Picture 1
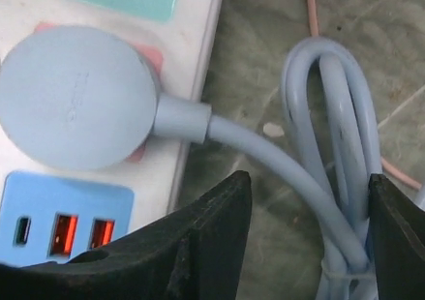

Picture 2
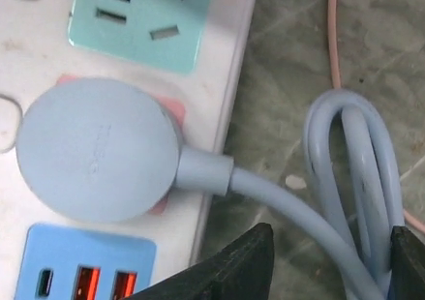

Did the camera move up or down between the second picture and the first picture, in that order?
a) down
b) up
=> a
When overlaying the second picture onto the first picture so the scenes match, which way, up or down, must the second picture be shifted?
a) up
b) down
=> a
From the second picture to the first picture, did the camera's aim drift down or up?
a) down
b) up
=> a
